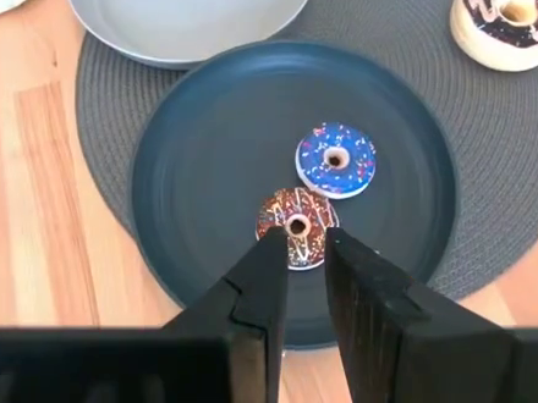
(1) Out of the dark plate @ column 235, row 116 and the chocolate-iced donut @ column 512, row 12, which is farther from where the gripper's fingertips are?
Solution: the chocolate-iced donut
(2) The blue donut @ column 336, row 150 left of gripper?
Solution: no
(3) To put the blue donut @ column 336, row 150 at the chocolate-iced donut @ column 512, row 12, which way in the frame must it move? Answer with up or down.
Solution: up
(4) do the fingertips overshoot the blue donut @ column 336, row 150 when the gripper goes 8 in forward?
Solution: yes
